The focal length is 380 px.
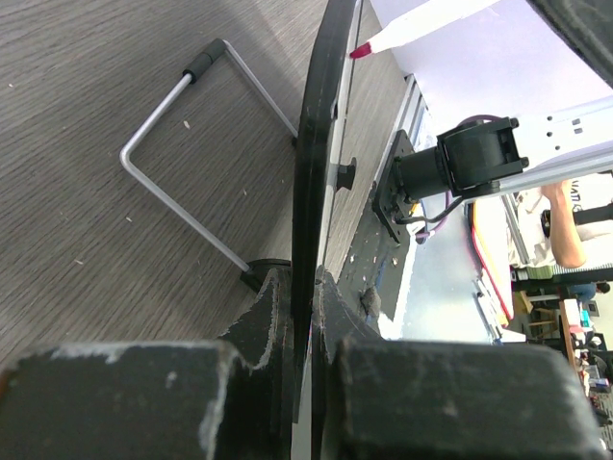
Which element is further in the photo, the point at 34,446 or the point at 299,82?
the point at 299,82

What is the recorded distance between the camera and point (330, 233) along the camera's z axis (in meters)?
0.37

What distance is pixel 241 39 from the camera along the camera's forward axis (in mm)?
314

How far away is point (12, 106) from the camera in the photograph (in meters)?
0.17

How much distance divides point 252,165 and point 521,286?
3.50 m

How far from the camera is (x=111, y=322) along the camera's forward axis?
0.18 meters

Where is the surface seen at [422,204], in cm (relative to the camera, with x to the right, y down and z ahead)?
(18.6, -4.1, 60.3)

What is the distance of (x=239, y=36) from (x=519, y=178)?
62.8 cm

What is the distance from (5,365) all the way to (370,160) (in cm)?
41.3

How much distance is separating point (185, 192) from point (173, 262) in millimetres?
45

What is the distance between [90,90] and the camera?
200 millimetres

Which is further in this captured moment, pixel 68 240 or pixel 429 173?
pixel 429 173

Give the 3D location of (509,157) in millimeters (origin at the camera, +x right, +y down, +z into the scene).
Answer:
(228, -82, 421)

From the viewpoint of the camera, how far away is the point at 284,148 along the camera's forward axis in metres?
0.33

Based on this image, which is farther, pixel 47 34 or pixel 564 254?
pixel 564 254

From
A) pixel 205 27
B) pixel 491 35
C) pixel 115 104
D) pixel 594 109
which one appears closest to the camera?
pixel 115 104

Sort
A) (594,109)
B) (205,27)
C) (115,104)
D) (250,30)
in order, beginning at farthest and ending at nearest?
(594,109), (250,30), (205,27), (115,104)

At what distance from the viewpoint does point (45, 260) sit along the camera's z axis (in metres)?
0.17

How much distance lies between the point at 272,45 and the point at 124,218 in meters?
0.23

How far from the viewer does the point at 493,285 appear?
855 millimetres

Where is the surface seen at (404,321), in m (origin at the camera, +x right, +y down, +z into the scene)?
(0.119, 0.111, 0.455)

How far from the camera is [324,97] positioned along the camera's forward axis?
0.08 meters

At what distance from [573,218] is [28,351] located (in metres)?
1.49
